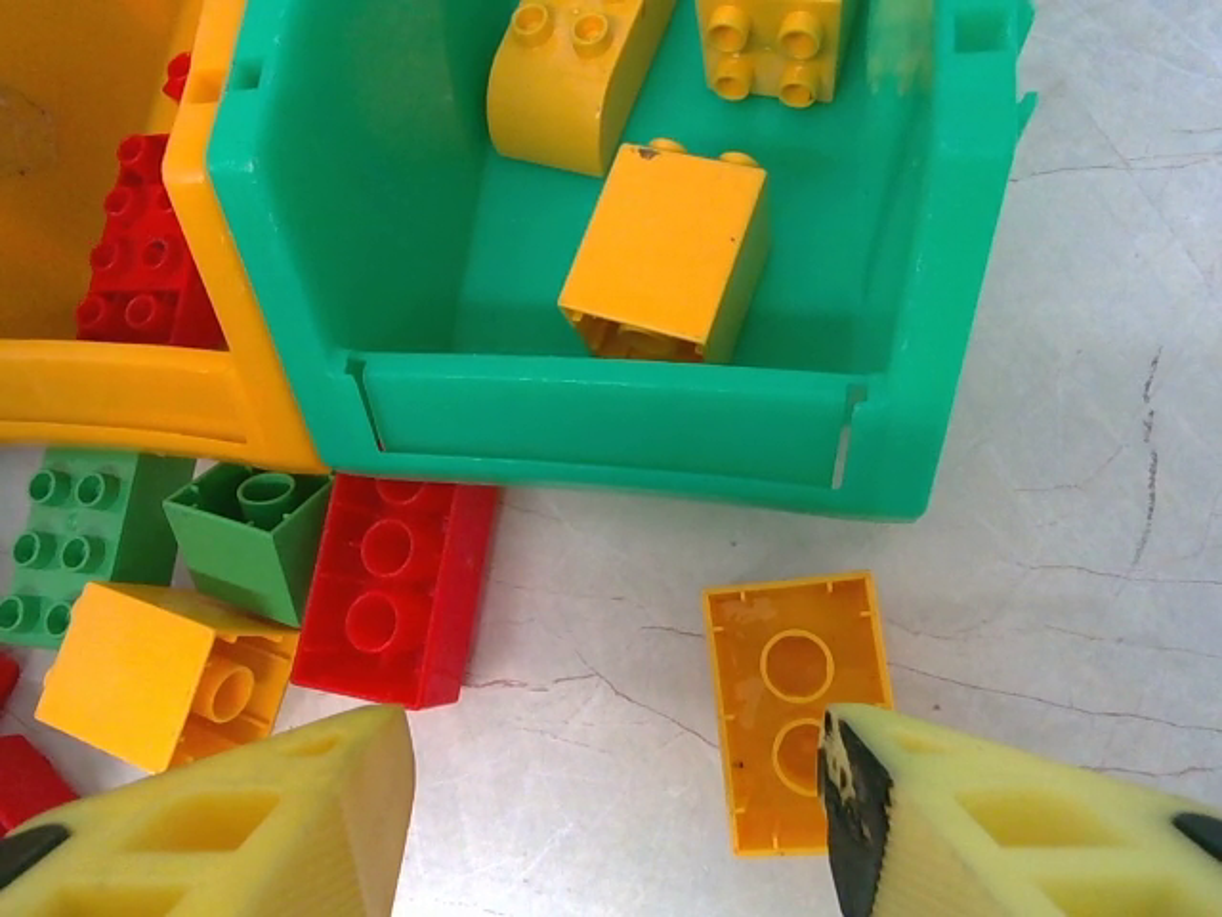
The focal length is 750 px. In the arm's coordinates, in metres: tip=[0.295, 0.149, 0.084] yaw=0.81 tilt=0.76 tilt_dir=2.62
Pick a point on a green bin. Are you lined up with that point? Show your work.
Green bin: at (611, 430)
Spot straight below the gripper: (688, 713)
Error right in the picture ~ -0.007 m
Error up in the picture ~ 0.052 m
Picture right, in the arm's axes = (cos(yaw), sin(yaw)) = (cos(0.81), sin(0.81)) = (0.689, 0.724)
Picture up, in the arm's axes = (-sin(yaw), cos(yaw)) = (-0.724, 0.689)
Move = error right * picture right + error up * picture up = -0.007 * (0.689, 0.724) + 0.052 * (-0.724, 0.689) = (-0.042, 0.031) m
New position = tip + move = (0.295, 0.149) + (-0.042, 0.031) = (0.253, 0.180) m
Length of the move = sqrt((-0.042)**2 + 0.031**2) = 0.052 m
Lined up (within 0.02 m)? 0.052 >= 0.02, so no
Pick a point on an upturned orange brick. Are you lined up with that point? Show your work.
Upturned orange brick: at (797, 713)
Spot straight below the gripper: (688, 713)
Error right in the picture ~ 0.023 m
Error up in the picture ~ 0.001 m
Picture right, in the arm's axes = (cos(yaw), sin(yaw)) = (cos(0.81), sin(0.81)) = (0.689, 0.724)
Picture up, in the arm's axes = (-sin(yaw), cos(yaw)) = (-0.724, 0.689)
Move = error right * picture right + error up * picture up = 0.023 * (0.689, 0.724) + 0.001 * (-0.724, 0.689) = (0.015, 0.017) m
New position = tip + move = (0.295, 0.149) + (0.015, 0.017) = (0.310, 0.166) m
Length of the move = sqrt(0.015**2 + 0.017**2) = 0.023 m
Lined up (within 0.02 m)? 0.023 >= 0.02, so no
